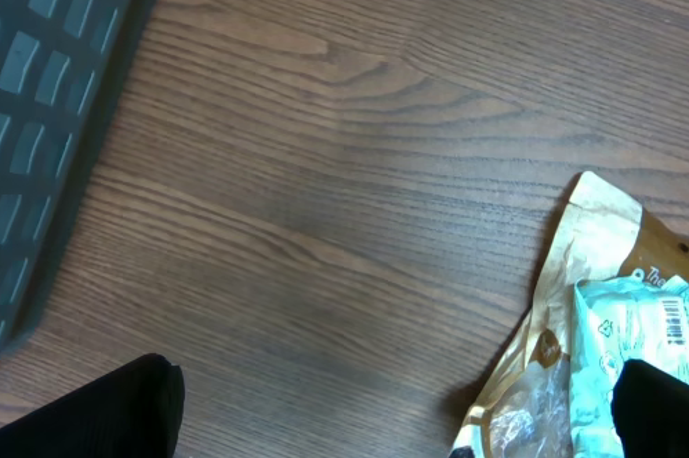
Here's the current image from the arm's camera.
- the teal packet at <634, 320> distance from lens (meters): 0.238
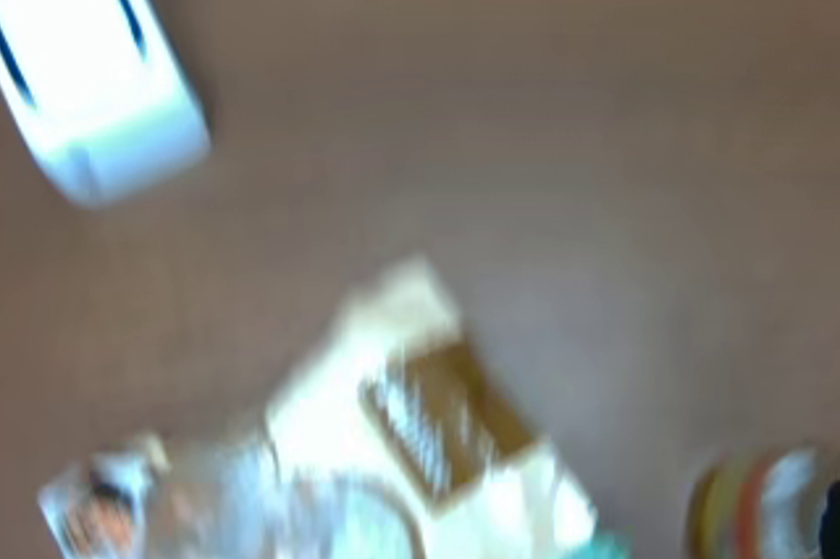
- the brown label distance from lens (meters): 0.401
